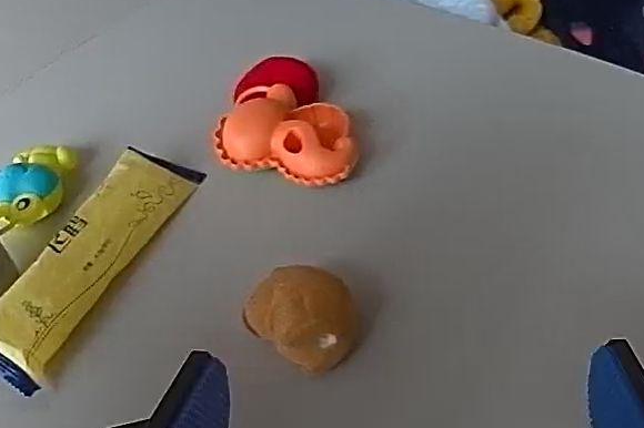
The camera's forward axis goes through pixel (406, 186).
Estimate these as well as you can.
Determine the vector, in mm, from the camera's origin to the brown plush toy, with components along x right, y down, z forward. (-39, 42, 240)
